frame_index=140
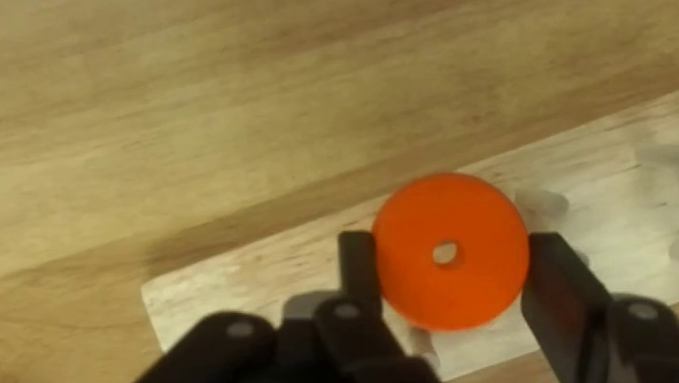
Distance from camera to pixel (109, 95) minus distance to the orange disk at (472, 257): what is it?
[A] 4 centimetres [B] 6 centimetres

A

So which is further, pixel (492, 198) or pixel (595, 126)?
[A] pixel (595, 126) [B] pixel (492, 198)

A

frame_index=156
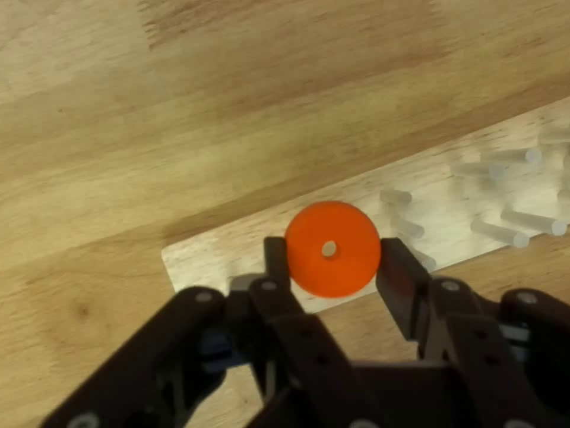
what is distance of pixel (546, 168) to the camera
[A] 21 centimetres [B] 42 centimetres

A

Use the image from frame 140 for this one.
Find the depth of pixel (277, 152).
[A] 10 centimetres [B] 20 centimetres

B

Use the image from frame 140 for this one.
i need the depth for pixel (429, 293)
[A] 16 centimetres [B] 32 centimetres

A

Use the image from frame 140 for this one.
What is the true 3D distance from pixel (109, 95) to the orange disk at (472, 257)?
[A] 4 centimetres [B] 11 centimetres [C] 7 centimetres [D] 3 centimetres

B

